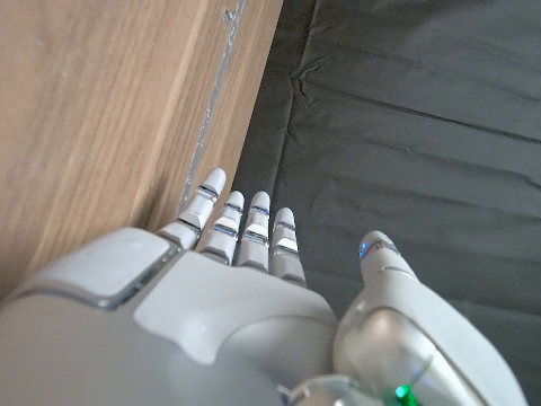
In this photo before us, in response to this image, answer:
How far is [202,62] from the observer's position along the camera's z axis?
213mm

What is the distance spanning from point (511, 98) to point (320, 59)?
45.3cm

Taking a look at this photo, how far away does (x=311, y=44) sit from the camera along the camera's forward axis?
0.60 m

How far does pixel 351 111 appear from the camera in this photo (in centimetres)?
58.2

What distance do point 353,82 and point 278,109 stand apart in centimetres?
18.4

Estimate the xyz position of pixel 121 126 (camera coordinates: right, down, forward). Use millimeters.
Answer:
(-77, -36, 131)

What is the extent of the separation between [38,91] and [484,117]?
77.2 cm

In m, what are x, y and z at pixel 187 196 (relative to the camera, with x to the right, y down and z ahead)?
(-0.085, -0.006, 0.259)

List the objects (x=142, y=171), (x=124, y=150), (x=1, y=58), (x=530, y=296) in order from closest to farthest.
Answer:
(x=1, y=58) < (x=124, y=150) < (x=142, y=171) < (x=530, y=296)

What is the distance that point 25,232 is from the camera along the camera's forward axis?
92mm

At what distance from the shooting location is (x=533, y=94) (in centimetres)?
58.8

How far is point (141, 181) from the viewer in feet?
0.54

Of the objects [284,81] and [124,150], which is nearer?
[124,150]

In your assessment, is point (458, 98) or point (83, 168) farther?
point (458, 98)

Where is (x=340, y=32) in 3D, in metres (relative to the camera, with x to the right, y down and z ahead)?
(0.167, -0.373, 0.604)

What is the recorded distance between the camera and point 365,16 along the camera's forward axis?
60.7 cm

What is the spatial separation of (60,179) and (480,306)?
731 mm

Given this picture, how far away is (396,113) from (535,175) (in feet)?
1.13

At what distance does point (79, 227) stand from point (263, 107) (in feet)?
1.69

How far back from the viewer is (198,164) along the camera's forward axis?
268mm

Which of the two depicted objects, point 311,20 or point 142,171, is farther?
point 311,20

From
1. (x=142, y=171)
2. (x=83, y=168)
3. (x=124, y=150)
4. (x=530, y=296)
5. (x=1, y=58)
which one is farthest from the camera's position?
(x=530, y=296)

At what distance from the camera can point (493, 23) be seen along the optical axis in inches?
23.76
